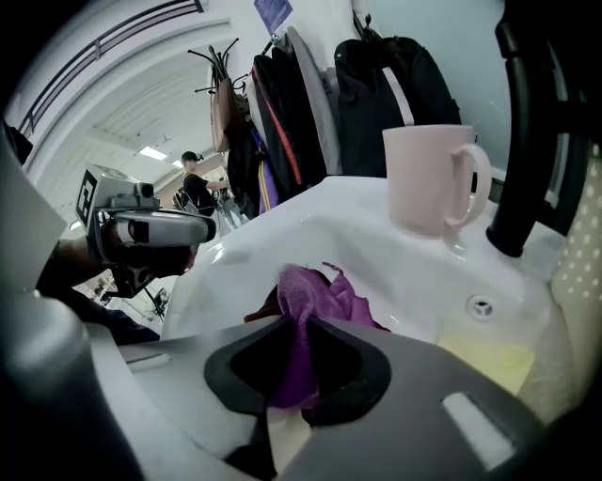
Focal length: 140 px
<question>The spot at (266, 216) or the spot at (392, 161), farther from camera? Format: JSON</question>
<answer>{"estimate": "spot at (266, 216)"}</answer>
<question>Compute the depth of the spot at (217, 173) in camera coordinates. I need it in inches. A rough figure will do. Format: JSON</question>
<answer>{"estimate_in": 155}</answer>
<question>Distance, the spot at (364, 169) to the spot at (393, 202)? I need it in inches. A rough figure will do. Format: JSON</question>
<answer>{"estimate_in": 9}</answer>
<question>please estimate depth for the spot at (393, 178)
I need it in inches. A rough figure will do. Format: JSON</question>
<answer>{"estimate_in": 4}</answer>
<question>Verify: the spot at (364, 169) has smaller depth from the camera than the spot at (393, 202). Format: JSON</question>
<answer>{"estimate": false}</answer>
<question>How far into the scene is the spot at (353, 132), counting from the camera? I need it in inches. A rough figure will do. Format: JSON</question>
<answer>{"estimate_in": 11}</answer>
